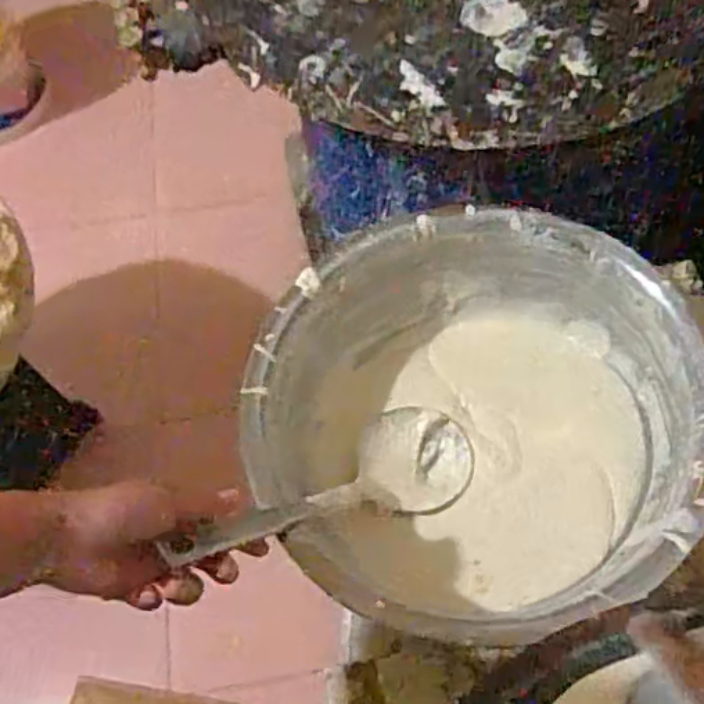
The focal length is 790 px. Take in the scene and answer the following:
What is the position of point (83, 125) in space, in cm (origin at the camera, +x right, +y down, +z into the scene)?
(-60.2, -51.2, 200.7)

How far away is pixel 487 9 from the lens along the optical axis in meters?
0.792

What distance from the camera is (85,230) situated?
183.5 cm

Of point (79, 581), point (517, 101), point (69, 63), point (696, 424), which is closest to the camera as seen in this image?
point (79, 581)

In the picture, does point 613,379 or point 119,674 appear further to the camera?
point 119,674

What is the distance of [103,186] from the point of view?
192.4 centimetres

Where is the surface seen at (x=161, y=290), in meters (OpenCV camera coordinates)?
(-0.396, -0.122, 1.806)

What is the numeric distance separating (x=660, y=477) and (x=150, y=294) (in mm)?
1319

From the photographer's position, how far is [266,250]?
6.136 feet

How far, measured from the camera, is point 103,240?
1.834m

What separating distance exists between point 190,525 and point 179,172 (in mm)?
1547

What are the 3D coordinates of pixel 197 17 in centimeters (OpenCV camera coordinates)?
(-15.0, -33.9, 88.6)

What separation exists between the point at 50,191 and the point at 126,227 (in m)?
0.172

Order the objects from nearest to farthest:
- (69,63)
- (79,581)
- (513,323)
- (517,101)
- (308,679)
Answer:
(79,581), (517,101), (513,323), (308,679), (69,63)

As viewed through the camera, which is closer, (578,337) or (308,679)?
(578,337)

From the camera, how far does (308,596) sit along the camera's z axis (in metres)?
1.300

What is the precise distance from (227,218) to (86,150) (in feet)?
1.185

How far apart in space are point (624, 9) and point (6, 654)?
1.271 metres

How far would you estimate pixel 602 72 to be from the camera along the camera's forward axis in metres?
0.744

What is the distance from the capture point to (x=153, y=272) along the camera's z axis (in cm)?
181.3

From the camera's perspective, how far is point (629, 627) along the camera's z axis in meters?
0.427

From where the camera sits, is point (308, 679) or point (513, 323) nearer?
point (513, 323)

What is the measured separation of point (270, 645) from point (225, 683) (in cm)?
9.1
